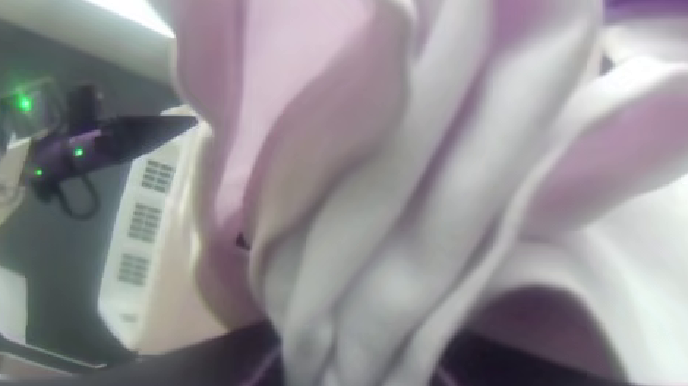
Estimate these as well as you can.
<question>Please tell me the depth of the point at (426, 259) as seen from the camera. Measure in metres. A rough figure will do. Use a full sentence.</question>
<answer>The point at (426, 259) has a depth from the camera of 0.07 m.</answer>
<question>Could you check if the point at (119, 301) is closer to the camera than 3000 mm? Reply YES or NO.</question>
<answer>YES</answer>
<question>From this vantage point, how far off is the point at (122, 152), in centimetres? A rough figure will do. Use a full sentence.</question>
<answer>The camera sees the point at (122, 152) at a depth of 54 cm.</answer>
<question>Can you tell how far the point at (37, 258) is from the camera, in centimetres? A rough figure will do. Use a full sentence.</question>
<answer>From where the picture was taken, the point at (37, 258) is about 123 cm away.</answer>
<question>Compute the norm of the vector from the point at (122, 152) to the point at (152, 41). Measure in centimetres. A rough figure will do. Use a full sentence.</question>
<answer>The distance of the point at (122, 152) from the point at (152, 41) is about 102 cm.</answer>
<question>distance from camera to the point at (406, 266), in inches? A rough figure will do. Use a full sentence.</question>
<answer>The point at (406, 266) appears at a camera distance of 3 in.</answer>
